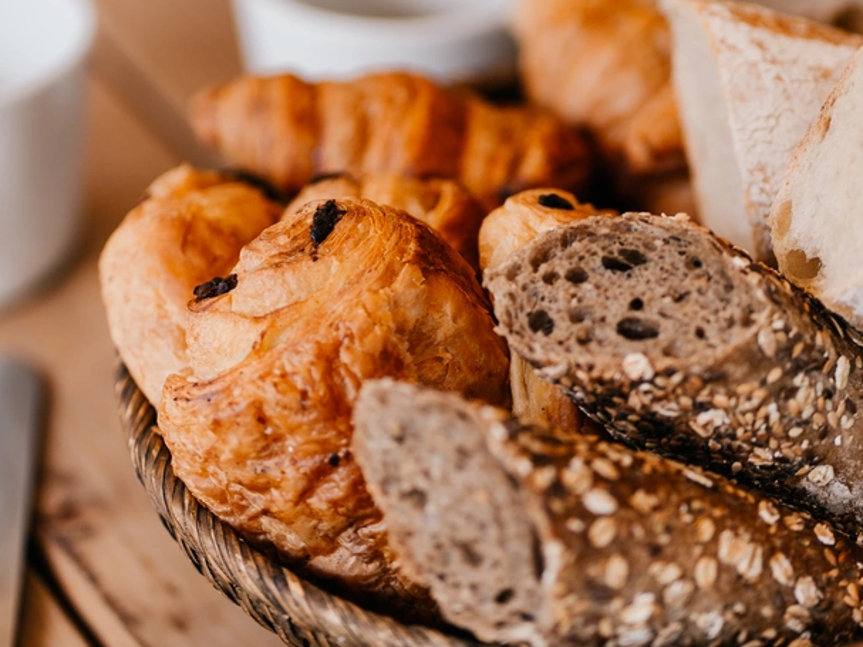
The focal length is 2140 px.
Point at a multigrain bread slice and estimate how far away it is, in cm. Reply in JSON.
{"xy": [607, 542], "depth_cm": 37.1}
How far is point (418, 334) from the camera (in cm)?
40.6
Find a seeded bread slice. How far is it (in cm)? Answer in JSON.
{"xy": [767, 394], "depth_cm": 38.8}
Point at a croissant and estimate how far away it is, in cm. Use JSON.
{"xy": [314, 374], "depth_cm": 39.7}
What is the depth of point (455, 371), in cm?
40.9
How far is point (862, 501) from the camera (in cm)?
40.8
